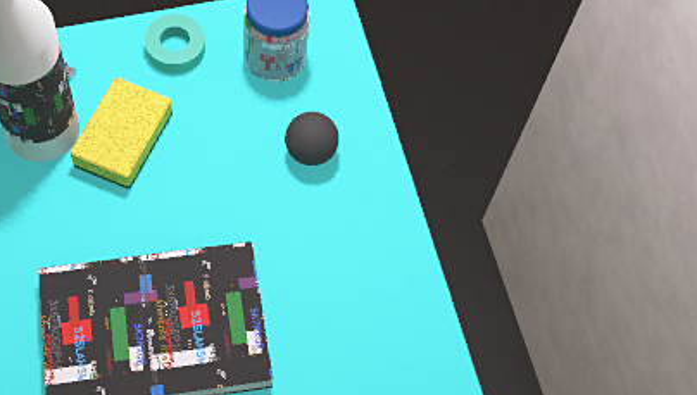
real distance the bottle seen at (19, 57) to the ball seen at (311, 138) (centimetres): 29.9
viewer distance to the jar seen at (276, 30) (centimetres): 112.8
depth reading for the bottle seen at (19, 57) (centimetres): 98.2
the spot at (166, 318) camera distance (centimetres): 106.2
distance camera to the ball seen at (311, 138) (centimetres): 112.9
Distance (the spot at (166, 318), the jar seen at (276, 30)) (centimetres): 30.6
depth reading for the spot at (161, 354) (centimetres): 104.6
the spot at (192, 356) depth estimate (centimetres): 104.8
